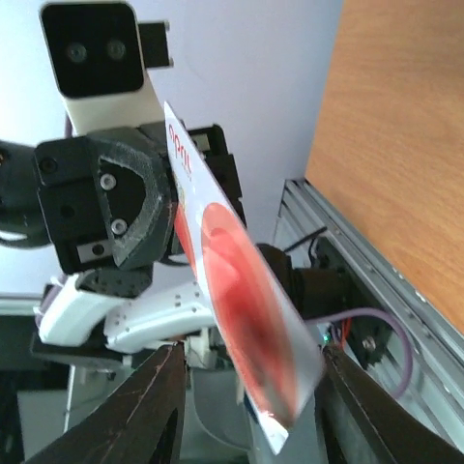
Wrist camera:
The alignment correction needed for the card at (274, 352) in the gripper frame is one centimetre right and one centimetre up.
The photo places the card at (274, 352) at a depth of nine centimetres.
